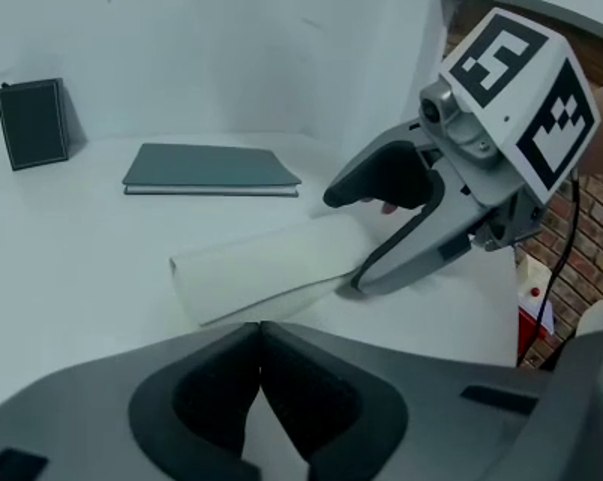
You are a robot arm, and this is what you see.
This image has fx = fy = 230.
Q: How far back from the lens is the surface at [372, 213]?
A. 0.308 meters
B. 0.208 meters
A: A. 0.308 meters
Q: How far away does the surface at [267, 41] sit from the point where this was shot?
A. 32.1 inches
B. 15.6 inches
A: B. 15.6 inches
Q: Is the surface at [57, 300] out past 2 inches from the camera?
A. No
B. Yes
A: B. Yes
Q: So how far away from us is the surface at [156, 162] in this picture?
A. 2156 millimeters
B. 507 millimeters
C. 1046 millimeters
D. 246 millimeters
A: D. 246 millimeters
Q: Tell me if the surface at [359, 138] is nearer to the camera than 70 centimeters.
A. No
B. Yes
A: A. No
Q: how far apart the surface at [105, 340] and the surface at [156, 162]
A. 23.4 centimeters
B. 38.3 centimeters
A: A. 23.4 centimeters
